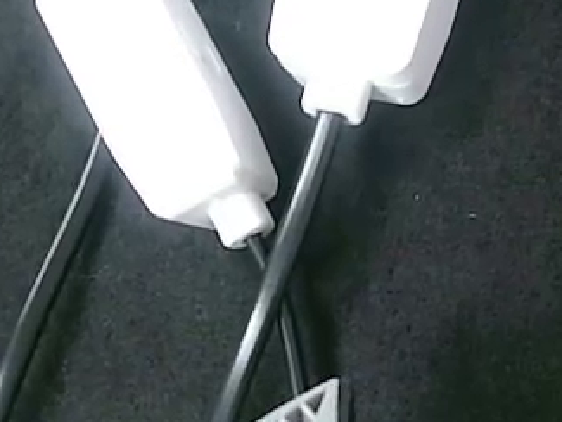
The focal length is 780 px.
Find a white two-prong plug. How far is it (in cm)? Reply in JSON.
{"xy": [158, 90], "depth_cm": 13.9}
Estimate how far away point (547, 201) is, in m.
0.146
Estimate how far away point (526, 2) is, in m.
0.152
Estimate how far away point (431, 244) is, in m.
0.150
